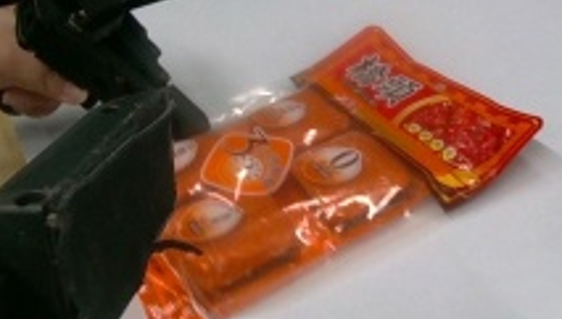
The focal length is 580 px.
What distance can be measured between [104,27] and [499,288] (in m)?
0.283

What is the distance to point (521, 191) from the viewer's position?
33.9cm

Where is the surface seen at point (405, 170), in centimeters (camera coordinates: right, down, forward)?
(7.7, 0.6, 34.9)

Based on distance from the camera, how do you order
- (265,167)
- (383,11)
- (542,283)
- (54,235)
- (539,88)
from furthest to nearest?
1. (383,11)
2. (539,88)
3. (265,167)
4. (542,283)
5. (54,235)

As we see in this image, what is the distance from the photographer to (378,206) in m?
0.336

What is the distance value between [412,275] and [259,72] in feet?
0.794

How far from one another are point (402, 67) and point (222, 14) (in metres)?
0.242

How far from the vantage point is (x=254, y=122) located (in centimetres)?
40.9

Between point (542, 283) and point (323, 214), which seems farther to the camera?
point (323, 214)

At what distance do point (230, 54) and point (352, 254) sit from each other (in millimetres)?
261

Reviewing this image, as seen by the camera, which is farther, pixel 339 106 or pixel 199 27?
pixel 199 27

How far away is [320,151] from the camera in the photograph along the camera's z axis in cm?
37.2

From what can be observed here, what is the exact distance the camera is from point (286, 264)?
12.64 inches

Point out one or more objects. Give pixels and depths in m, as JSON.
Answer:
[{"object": "packet", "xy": [310, 177], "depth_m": 0.355}]

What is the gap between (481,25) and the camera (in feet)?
1.645

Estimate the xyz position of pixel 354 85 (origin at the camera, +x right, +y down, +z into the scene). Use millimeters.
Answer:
(55, -54, 413)

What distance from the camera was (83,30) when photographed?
1.188 feet

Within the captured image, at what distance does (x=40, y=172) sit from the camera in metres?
0.073
